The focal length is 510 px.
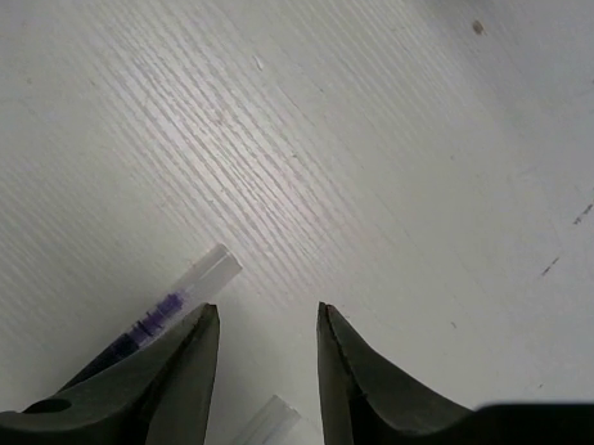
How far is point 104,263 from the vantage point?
21.5cm

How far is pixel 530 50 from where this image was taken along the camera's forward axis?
0.264m

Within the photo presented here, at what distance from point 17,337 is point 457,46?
0.798 ft

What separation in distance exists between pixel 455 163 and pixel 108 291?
0.573 ft

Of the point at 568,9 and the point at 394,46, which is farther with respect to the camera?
the point at 568,9

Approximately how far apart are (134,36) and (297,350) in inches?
6.18

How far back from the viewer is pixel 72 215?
21.3 cm

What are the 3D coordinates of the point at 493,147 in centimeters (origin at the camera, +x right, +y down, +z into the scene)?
(9.9, -3.8, 25.8)

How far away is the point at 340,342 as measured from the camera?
0.357ft

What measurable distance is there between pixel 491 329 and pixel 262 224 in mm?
130

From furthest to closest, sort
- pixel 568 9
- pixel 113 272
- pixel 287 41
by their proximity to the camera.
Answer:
pixel 568 9 > pixel 287 41 > pixel 113 272

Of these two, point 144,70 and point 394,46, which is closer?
point 144,70

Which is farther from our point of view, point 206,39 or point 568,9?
point 568,9

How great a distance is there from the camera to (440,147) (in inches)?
9.90

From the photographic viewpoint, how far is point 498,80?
25.9 cm

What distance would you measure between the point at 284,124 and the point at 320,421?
14.1 centimetres

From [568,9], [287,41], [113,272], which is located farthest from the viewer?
[568,9]

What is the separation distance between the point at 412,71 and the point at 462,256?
94 millimetres

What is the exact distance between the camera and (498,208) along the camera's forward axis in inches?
10.15

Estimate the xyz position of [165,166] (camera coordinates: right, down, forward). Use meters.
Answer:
(-0.058, -0.024, 0.222)

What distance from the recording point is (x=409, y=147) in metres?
0.248

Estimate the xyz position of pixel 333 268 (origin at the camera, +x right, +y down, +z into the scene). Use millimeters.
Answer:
(17, 22, 238)

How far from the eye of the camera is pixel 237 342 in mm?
227
